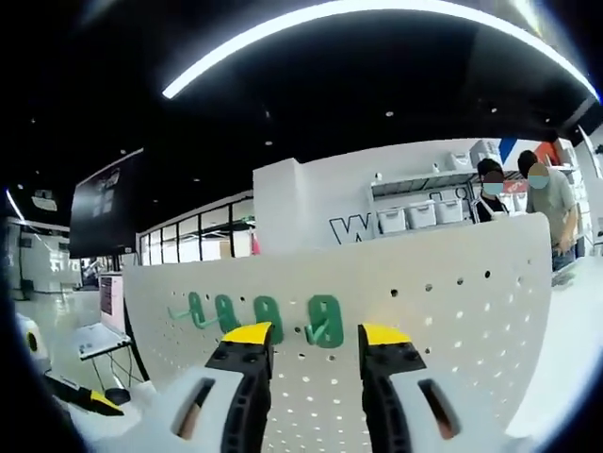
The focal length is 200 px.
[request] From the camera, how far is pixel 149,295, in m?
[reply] 0.239
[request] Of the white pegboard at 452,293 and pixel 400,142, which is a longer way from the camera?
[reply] pixel 400,142
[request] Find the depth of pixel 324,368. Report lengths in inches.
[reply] 5.4
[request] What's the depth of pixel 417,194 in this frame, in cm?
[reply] 231.5
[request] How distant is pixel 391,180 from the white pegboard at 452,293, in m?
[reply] 2.135
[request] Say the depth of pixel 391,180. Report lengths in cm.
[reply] 201.3
